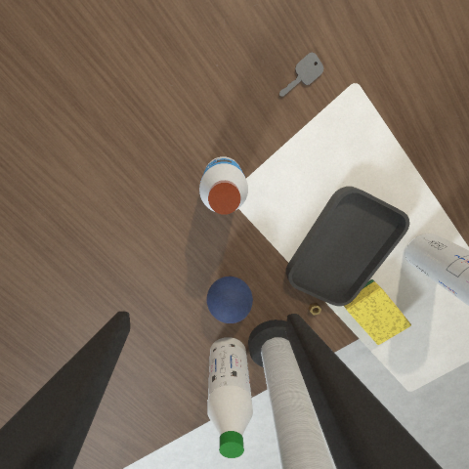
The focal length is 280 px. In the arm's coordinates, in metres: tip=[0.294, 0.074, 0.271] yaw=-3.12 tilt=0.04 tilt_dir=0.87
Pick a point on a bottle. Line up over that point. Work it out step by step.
Bottle: pixel (224, 190)
Where the gripper would land: (215, 210)
Offset right in the picture ~ 0.009 m
Offset up in the picture ~ 0.030 m
Picture right, in the arm's axes = (cos(yaw), sin(yaw)) = (cos(-3.12), sin(-3.12)) = (-1.000, -0.022)
Picture up, in the arm's axes = (-sin(yaw), cos(yaw)) = (0.022, -1.000)
Move = offset right * picture right + offset up * picture up = 0.009 * (-1.000, -0.022) + 0.030 * (0.022, -1.000) = (-0.008, -0.030) m
Target = tip + move = (0.294, 0.074) + (-0.008, -0.030) = (0.286, 0.044) m
Distance to move = sqrt((-0.008)**2 + (-0.030)**2) = 0.031 m
Lined up before the move (within 0.02 m)? 0.031 >= 0.02, so no
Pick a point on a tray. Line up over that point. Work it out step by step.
Tray: pixel (346, 246)
Where the gripper would land: (215, 210)
Offset right in the picture ~ 0.191 m
Offset up in the picture ~ -0.074 m
Picture right, in the arm's axes = (cos(yaw), sin(yaw)) = (cos(-3.12), sin(-3.12)) = (-1.000, -0.022)
Picture up, in the arm's axes = (-sin(yaw), cos(yaw)) = (0.022, -1.000)
Move = offset right * picture right + offset up * picture up = 0.191 * (-1.000, -0.022) + (-0.074) * (0.022, -1.000) = (-0.193, 0.070) m
Target = tip + move = (0.294, 0.074) + (-0.193, 0.070) = (0.101, 0.144) m
Distance to move = sqrt((-0.193)**2 + 0.070**2) = 0.205 m
Lined up before the move (within 0.02 m)? 0.205 >= 0.02, so no
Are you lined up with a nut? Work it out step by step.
Nut: pixel (315, 311)
Where the gripper would land: (215, 210)
Offset right in the picture ~ 0.163 m
Offset up in the picture ~ -0.187 m
Picture right, in the arm's axes = (cos(yaw), sin(yaw)) = (cos(-3.12), sin(-3.12)) = (-1.000, -0.022)
Picture up, in the arm's axes = (-sin(yaw), cos(yaw)) = (0.022, -1.000)
Move = offset right * picture right + offset up * picture up = 0.163 * (-1.000, -0.022) + (-0.187) * (0.022, -1.000) = (-0.167, 0.183) m
Target = tip + move = (0.294, 0.074) + (-0.167, 0.183) = (0.127, 0.257) m
Distance to move = sqrt((-0.167)**2 + 0.183**2) = 0.248 m
Lined up (within 0.02 m)? 0.248 >= 0.02, so no
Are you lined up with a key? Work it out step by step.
Key: pixel (305, 71)
Where the gripper would land: (215, 210)
Offset right in the picture ~ 0.101 m
Offset up in the picture ~ 0.146 m
Picture right, in the arm's axes = (cos(yaw), sin(yaw)) = (cos(-3.12), sin(-3.12)) = (-1.000, -0.022)
Picture up, in the arm's axes = (-sin(yaw), cos(yaw)) = (0.022, -1.000)
Move = offset right * picture right + offset up * picture up = 0.101 * (-1.000, -0.022) + 0.146 * (0.022, -1.000) = (-0.098, -0.148) m
Target = tip + move = (0.294, 0.074) + (-0.098, -0.148) = (0.196, -0.074) m
Distance to move = sqrt((-0.098)**2 + (-0.148)**2) = 0.178 m
Lined up (within 0.02 m)? 0.178 >= 0.02, so no
